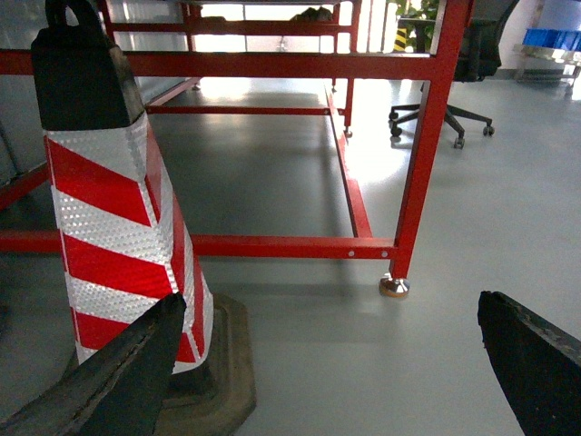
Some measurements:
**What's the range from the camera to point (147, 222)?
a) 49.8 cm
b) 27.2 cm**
a

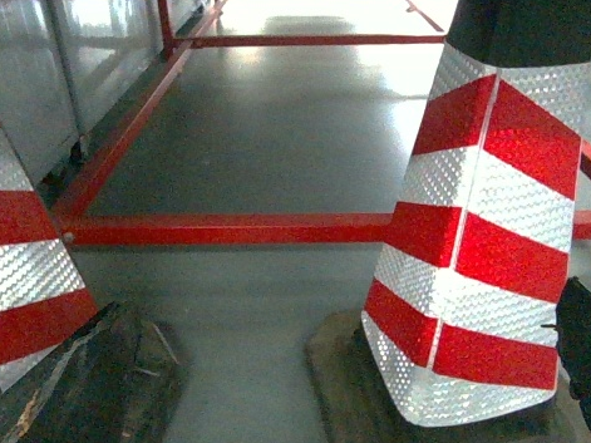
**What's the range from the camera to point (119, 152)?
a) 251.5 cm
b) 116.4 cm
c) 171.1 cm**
b

